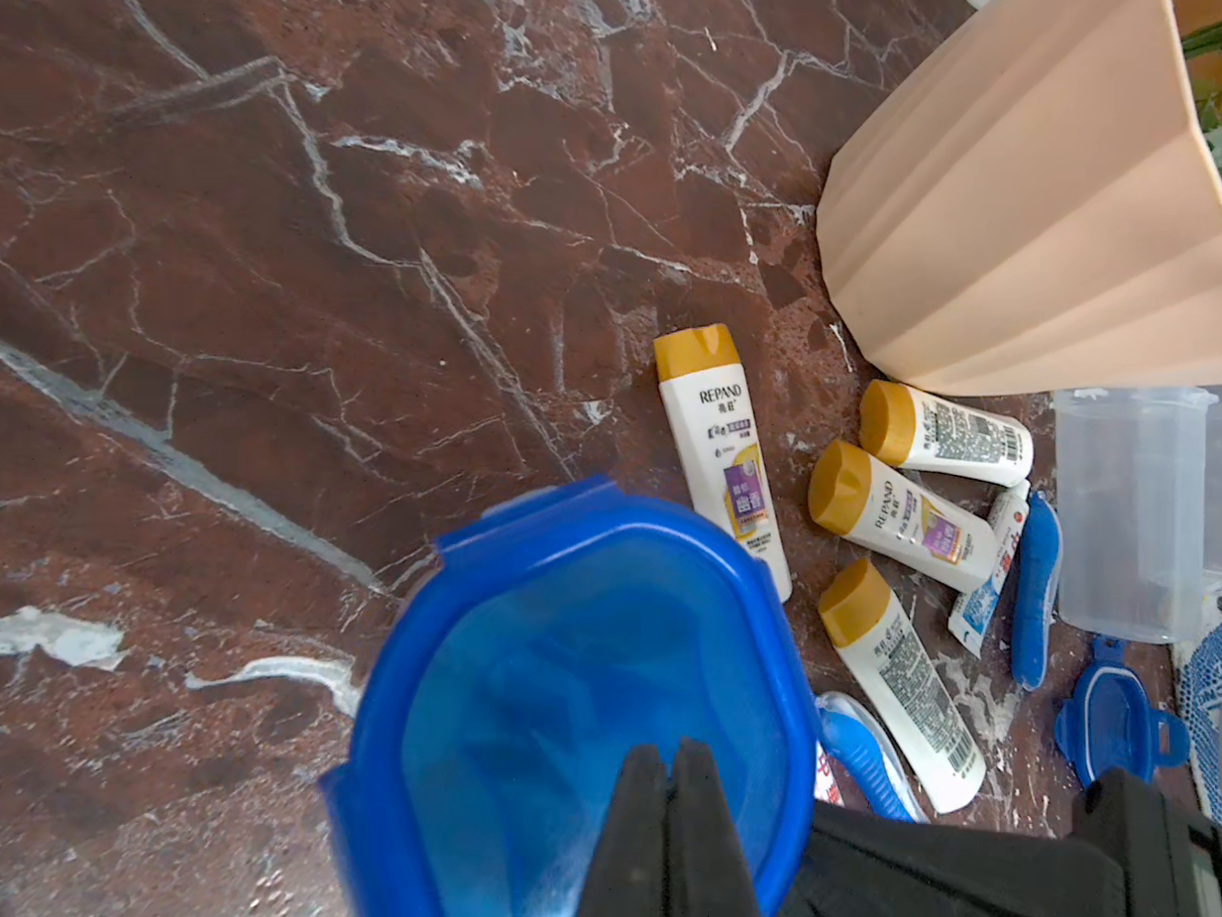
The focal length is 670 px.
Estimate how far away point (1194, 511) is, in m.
0.402
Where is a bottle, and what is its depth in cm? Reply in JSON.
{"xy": [702, 372], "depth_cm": 29.1}
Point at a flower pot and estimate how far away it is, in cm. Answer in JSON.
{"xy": [1032, 244], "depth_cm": 25.3}
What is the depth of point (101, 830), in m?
0.191
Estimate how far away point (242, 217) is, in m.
0.233
